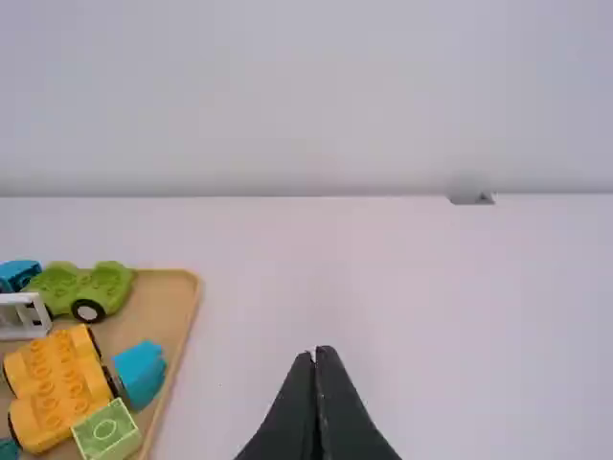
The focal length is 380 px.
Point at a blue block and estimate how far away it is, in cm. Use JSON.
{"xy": [140, 372], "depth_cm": 26.9}
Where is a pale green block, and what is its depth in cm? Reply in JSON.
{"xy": [106, 430], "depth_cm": 24.3}
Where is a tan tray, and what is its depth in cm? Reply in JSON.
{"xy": [146, 299], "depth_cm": 37.3}
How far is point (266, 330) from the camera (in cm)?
34.4
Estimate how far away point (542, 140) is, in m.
0.56
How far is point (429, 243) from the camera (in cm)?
46.3
